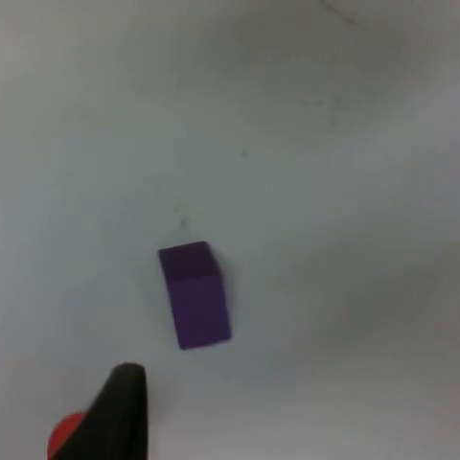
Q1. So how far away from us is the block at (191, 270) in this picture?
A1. Roughly 32.1 cm

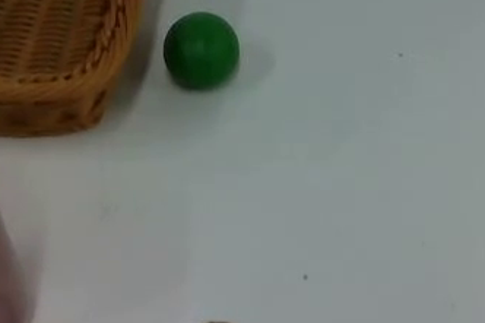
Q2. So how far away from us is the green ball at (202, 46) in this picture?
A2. Roughly 50.8 cm

